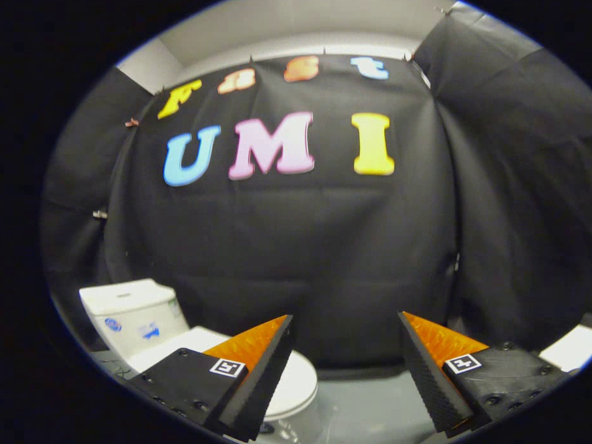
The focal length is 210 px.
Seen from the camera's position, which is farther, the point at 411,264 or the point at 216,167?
the point at 216,167

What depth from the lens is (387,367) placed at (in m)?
0.60

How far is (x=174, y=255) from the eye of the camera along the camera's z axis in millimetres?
812

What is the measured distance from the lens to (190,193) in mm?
830

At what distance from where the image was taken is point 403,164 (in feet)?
2.33

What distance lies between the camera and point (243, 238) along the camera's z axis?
76.2cm

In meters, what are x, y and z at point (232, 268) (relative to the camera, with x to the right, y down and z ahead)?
(-0.249, 0.196, 0.756)

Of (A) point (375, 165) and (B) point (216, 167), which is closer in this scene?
(A) point (375, 165)

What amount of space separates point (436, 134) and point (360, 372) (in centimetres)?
124.0

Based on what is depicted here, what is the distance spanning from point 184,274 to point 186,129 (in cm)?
81.6

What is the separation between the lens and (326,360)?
66.7cm

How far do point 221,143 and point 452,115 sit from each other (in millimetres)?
1047

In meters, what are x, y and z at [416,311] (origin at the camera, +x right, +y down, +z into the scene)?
(0.447, 0.403, 0.642)

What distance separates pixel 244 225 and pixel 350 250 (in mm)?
398

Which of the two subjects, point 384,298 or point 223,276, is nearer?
point 384,298

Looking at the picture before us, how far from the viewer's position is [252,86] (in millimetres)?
881

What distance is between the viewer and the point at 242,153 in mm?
809
